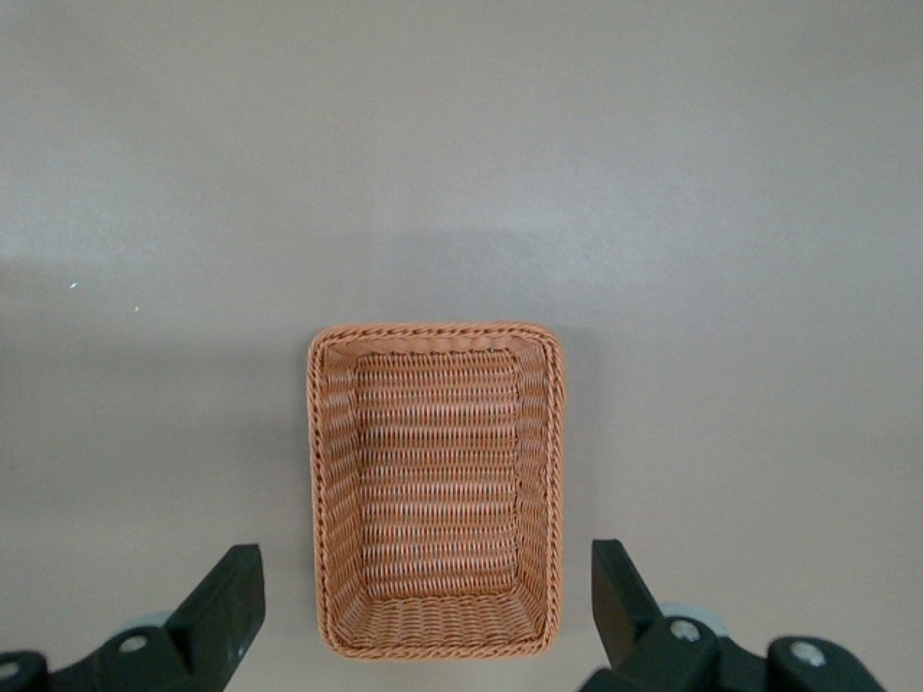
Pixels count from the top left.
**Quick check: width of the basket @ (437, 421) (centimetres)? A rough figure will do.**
24cm

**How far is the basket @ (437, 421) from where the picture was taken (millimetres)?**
587mm

